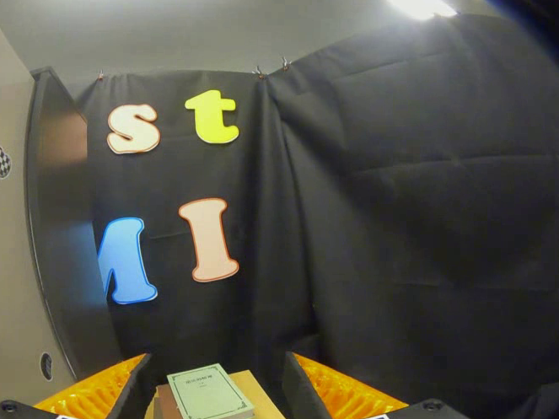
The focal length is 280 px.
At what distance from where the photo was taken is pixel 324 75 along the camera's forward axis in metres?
0.883

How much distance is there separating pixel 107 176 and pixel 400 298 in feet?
3.186

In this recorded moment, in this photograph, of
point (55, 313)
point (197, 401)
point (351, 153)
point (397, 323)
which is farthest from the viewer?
point (351, 153)

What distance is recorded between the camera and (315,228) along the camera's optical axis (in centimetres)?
85.1

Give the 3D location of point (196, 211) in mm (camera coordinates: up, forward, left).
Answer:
(-3, 865, 272)

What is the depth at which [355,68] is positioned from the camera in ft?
2.592

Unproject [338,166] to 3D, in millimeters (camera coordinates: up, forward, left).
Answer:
(154, 823, -187)

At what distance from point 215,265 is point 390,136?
0.711 m

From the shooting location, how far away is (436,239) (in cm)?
59.6

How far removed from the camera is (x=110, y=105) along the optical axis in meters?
0.779

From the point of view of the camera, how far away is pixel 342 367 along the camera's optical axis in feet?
2.296

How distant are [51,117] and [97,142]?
494 mm

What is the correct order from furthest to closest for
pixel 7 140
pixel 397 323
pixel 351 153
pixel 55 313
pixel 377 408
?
pixel 351 153
pixel 397 323
pixel 55 313
pixel 7 140
pixel 377 408

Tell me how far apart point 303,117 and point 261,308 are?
78.0 centimetres

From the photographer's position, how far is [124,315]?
677 mm

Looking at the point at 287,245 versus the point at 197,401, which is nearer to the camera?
the point at 197,401

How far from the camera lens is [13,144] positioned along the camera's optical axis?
21.4cm

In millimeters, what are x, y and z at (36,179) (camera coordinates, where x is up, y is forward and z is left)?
(64, 259, 325)

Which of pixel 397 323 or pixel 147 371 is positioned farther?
pixel 397 323

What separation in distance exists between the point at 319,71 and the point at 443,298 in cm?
92.4

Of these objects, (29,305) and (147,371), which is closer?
(147,371)

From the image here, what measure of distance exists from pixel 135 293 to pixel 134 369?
0.723 m

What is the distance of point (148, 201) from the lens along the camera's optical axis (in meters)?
0.799
